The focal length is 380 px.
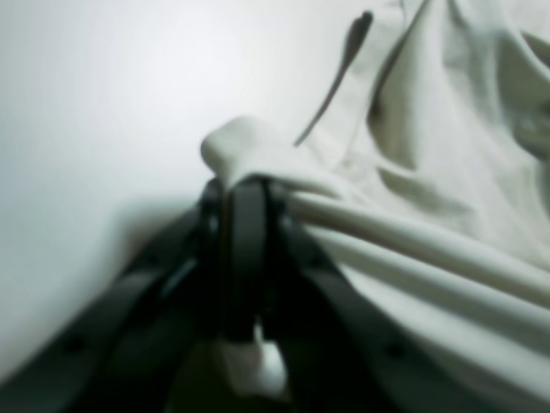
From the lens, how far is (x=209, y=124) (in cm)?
16.4

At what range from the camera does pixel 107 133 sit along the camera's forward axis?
14.2 cm

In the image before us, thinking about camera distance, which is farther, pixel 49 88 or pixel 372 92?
pixel 372 92

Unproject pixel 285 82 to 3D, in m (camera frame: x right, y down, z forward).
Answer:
(0.004, -0.057, 0.184)

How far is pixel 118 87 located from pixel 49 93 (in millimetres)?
25

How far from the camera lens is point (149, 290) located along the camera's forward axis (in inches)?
2.94

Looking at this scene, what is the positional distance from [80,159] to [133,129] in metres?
0.024

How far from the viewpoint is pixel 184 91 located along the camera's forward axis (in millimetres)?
160

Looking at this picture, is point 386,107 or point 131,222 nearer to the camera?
point 131,222

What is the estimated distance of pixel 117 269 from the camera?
139 millimetres

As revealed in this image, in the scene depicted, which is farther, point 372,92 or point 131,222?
point 372,92

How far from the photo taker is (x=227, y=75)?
17.0 centimetres

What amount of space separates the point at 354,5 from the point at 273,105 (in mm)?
77

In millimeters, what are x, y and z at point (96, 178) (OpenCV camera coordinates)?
(-67, -11, 138)

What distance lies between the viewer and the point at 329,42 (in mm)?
198

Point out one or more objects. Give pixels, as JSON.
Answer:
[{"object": "stretched t-shirt", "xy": [480, 181]}]

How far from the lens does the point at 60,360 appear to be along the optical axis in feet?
0.183

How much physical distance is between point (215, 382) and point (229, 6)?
0.162 metres
